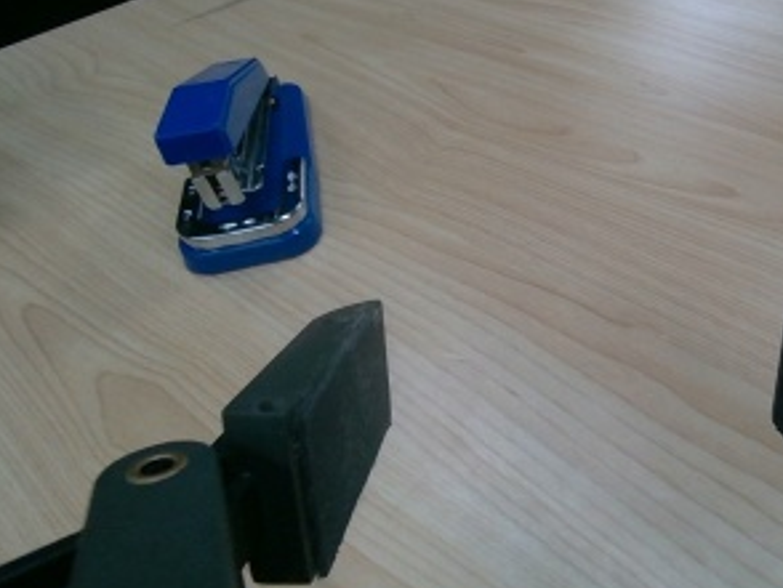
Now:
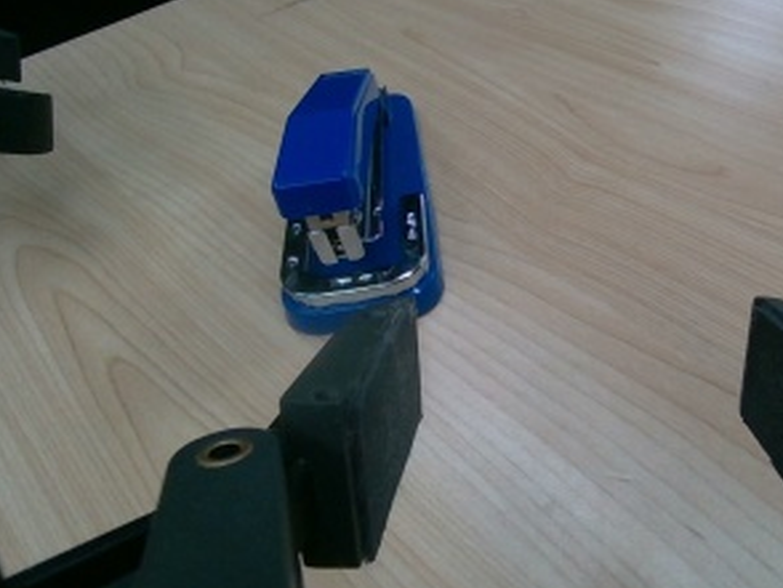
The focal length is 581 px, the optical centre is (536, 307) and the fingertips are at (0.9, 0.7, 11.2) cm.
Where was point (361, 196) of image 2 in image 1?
[240, 151]
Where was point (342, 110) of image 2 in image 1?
[220, 81]
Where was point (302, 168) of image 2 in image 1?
[181, 123]
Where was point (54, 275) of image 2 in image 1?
out of view
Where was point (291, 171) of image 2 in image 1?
[172, 125]
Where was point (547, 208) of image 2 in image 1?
[415, 167]
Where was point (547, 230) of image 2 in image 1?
[414, 184]
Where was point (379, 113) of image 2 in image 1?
[269, 96]
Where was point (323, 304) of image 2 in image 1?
[215, 246]
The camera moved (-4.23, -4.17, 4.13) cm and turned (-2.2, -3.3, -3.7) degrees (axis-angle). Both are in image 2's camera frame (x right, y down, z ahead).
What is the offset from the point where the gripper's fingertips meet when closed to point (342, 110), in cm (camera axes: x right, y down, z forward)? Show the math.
Match in image 1: (220, 81)
Lens distortion: small
With the camera's turn undone = (220, 81) rotated by (2.2, 3.3, 3.7) degrees = (273, 43)
Disparity in x = 273 - 342 = -69 px
Pixels from centre = 273 - 536 = -263 px
Depth = (focal length · move right - pixels from centre · move ahead) / disparity = (581 · (-4.23) - (-263) · 4.13) / (-69) = (-2457.63 - (-1086.19)) / (-69) = -1371.44 / (-69) = 19.9 cm
Right of the camera = (x - centre x) · depth / focal length = (342 - 536) · 19.9 / 581 = -6.6 cm
Down from the camera = (y - centre y) · depth / focal length = (110 - 307) · 19.9 / 581 = -6.7 cm
From the fingertips = (right, down, depth) - fingertips = (-6.6, -6.7, 19.9) - (0.9, 0.7, 11.2) = (-7.5, -7.4, 8.7) cm
Between the fingers? no
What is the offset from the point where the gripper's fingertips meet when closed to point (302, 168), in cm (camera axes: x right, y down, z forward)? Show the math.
Match in image 1: (181, 123)
Lens distortion: small
With the camera's turn undone = (181, 123) rotated by (2.2, 3.3, 3.7) degrees = (234, 83)
Disparity in y = 83 - 168 = -85 px
Pixels from centre = 83 - 307 = -224 px
Depth = (focal length · move down - pixels from centre · move ahead) / disparity = (581 · (-4.17) - (-224) · 4.13) / (-85) = (-2422.77 - (-925.12)) / (-85) = -1497.65 / (-85) = 17.6 cm
Right of the camera = (x - centre x) · depth / focal length = (302 - 536) · 17.6 / 581 = -7.1 cm
Down from the camera = (y - centre y) · depth / focal length = (168 - 307) · 17.6 / 581 = -4.2 cm
From the fingertips = (right, down, depth) - fingertips = (-7.1, -4.2, 17.6) - (0.9, 0.7, 11.2) = (-8.0, -4.9, 6.4) cm
Between the fingers? no
